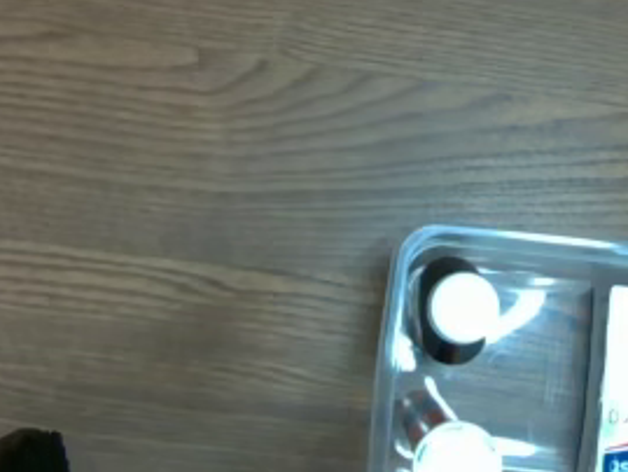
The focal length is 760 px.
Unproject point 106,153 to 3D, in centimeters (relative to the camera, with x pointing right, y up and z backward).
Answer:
(-11.4, 4.7, -44.7)

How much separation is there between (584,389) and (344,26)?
255 mm

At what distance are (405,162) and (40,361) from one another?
22.6 cm

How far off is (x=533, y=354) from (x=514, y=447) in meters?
0.053

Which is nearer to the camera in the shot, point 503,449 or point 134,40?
point 503,449

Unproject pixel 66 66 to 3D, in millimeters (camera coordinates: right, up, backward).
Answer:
(-138, 97, -453)

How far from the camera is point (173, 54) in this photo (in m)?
0.452

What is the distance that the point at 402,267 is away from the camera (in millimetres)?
422

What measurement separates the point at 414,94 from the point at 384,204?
6.8cm

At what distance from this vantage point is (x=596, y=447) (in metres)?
0.385

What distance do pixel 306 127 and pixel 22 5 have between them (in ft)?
0.581

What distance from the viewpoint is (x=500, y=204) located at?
0.437m

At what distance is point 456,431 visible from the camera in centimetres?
28.6

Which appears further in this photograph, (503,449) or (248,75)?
(248,75)

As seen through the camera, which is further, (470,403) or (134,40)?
(134,40)

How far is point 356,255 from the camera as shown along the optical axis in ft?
1.429

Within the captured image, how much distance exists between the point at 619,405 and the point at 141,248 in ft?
0.895

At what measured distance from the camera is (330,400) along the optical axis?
1.403ft

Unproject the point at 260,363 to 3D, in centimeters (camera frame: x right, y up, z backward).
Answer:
(-2.8, -7.0, -43.1)

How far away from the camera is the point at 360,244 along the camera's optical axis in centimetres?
43.6

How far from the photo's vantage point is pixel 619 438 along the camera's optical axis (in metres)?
0.379
